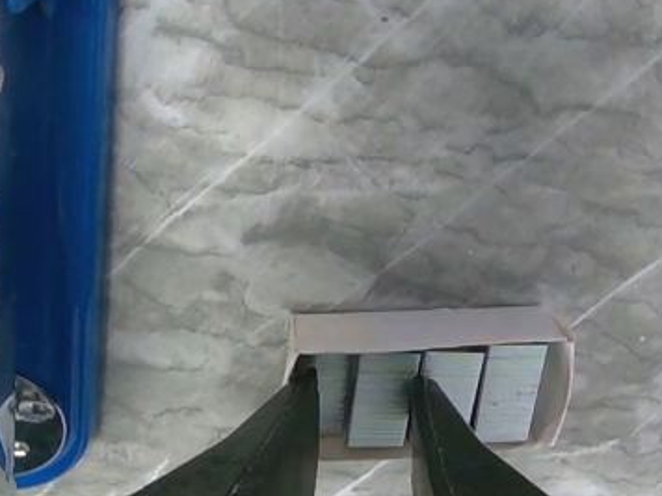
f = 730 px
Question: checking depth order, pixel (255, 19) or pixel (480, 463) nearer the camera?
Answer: Pixel (480, 463).

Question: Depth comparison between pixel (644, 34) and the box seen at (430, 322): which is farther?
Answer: The box seen at (430, 322).

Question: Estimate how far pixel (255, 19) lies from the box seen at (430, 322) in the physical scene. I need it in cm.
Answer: roughly 6.6 centimeters

